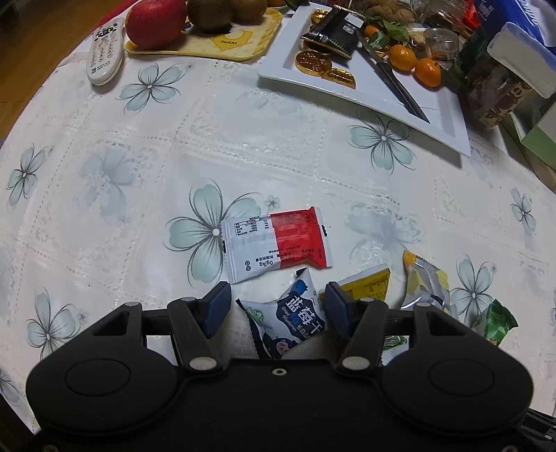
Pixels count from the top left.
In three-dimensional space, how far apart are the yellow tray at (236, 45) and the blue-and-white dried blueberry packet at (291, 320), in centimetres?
30.1 cm.
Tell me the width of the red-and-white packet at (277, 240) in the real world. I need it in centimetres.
4.0 cm.
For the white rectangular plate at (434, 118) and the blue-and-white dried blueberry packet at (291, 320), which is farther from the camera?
The white rectangular plate.
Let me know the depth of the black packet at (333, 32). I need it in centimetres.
24.9 cm.
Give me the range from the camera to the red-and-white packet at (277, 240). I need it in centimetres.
18.4 cm.
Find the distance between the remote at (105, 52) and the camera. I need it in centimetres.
20.8 cm.
